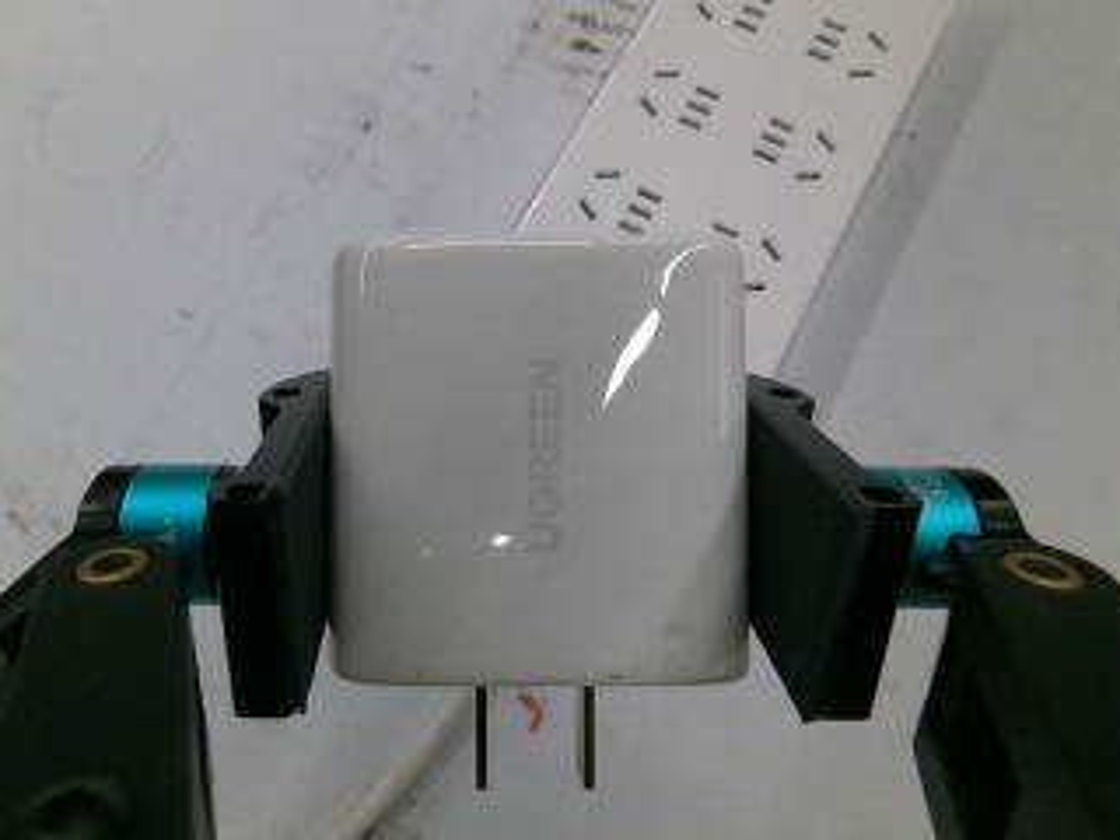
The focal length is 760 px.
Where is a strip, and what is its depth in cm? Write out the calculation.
Position in the image: (750, 138)
Edge pixels: (618, 71), (863, 190)
Span in the image = sqrt((863 - 618)^2 + (190 - 71)^2) = 272 px
True span: about 8.7 cm
Depth = focal length * true span / span in the image = 760 * 8.7 / 272 = 24.3 cm
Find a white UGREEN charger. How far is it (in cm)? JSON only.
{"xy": [537, 481], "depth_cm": 8.8}
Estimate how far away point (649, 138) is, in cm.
24.2
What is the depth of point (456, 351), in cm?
8.9
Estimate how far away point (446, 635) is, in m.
0.089
